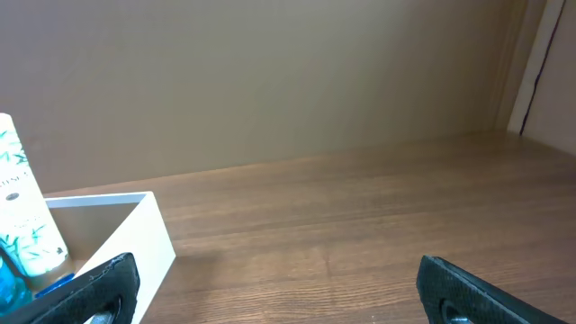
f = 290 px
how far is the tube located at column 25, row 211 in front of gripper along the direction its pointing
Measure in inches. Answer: 7.8 in
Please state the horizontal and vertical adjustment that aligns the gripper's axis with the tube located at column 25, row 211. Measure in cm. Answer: 29.4 cm to the left, 11.6 cm down
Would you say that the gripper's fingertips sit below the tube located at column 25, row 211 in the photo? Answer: yes
